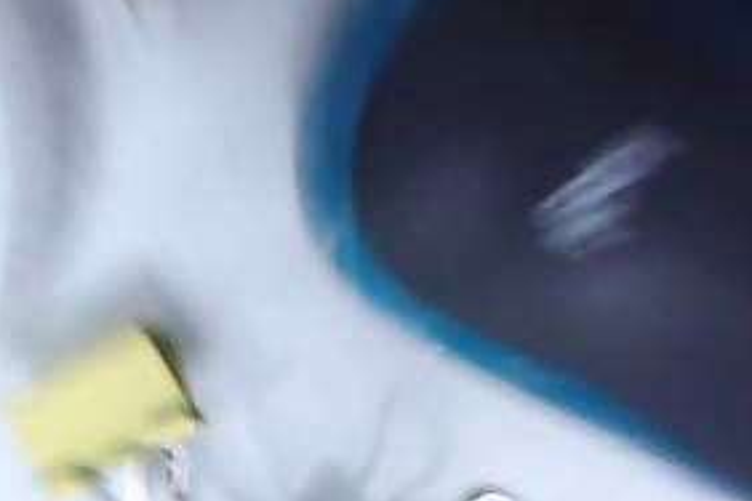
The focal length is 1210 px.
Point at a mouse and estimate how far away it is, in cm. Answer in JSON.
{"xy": [668, 193], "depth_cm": 12.4}
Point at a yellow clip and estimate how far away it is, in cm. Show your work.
Location: (116, 406)
Endpoints: (75, 359), (125, 459)
Apparent size = sqrt((125 - 75)**2 + (459 - 359)**2) = 112 px
Real size ~ 1.7 cm
Depth = focal length * real size / apparent size = 1210 * 1.7 / 112 = 18.4 cm
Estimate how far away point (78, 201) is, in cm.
17.0
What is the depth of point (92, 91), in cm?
16.5
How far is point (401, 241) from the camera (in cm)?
13.7
